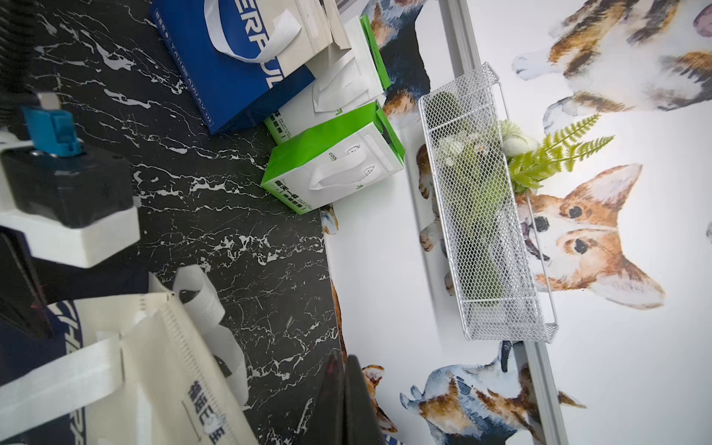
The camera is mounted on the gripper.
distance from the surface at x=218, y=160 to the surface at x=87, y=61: 0.186 meters
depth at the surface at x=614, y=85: 0.388 meters
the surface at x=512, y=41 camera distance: 0.458 meters
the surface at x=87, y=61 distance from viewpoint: 0.320 meters
